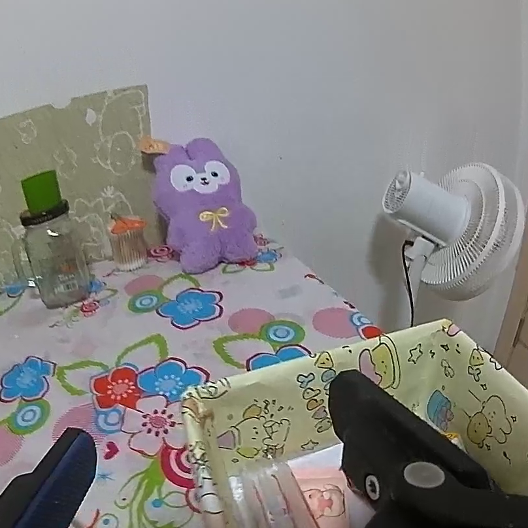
If the arm adds an item to the right end of the row formed by the purple plush at pixel 196,185 and the green cap at pixel 40,188, which one does it go next to, the purple plush at pixel 196,185 or the green cap at pixel 40,188?
the purple plush
To make the green cap at pixel 40,188's bounding box enclose the purple plush at pixel 196,185 as well, do you extend it on the left or right side?
right
